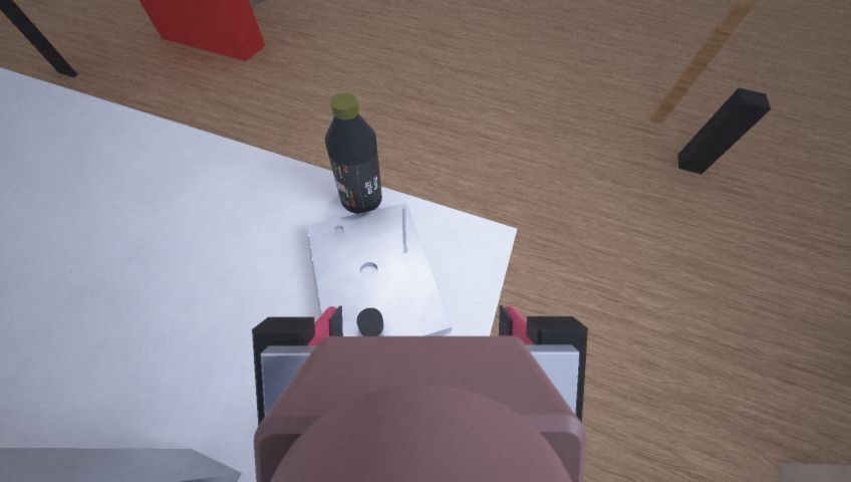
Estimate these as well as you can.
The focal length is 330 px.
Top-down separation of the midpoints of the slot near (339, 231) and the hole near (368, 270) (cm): 7
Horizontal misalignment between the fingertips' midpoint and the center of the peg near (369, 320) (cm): 9
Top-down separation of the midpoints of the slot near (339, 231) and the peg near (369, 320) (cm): 14
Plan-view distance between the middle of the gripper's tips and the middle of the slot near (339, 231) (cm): 23
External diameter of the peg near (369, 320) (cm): 3
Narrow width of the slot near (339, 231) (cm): 1
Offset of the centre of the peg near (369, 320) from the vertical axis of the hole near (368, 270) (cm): 7
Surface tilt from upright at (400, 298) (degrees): 90
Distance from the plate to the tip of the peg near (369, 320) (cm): 2
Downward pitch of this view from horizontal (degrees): 58
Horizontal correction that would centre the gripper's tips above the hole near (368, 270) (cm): 16
